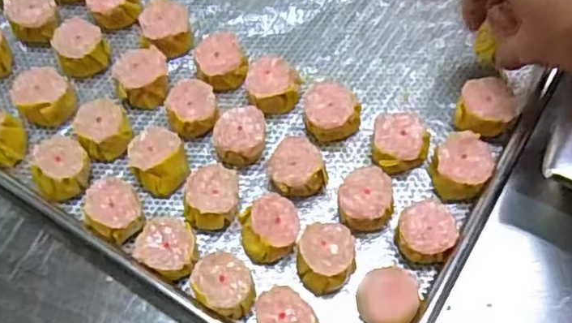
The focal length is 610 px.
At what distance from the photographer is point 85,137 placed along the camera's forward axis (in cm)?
42.8

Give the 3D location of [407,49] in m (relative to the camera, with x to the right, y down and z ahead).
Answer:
(0.095, -0.088, 0.486)

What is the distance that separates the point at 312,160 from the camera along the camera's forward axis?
0.409 metres

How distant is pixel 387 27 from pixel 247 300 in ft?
0.821

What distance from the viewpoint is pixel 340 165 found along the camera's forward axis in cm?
44.2

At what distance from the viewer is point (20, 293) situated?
15.94 inches

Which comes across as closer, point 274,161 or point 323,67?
point 274,161

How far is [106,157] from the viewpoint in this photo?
441mm

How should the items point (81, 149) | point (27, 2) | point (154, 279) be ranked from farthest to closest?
point (27, 2)
point (81, 149)
point (154, 279)

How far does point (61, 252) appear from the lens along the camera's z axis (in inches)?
16.46

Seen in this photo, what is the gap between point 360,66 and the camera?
479 millimetres

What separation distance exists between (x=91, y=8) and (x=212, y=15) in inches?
3.77

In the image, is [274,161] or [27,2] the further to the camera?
[27,2]

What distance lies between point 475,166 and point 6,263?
321 millimetres

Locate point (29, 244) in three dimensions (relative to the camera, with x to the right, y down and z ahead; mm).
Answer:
(-179, 58, 422)

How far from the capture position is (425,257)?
15.40 inches

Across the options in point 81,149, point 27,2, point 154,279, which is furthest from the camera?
point 27,2

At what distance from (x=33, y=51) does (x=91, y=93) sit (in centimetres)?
6.5

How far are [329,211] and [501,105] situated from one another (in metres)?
0.138

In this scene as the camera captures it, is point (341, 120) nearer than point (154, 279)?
No

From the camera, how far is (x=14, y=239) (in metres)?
0.423

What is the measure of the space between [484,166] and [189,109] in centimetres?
20.6

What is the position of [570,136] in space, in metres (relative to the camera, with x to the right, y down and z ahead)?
(0.174, -0.015, 0.382)
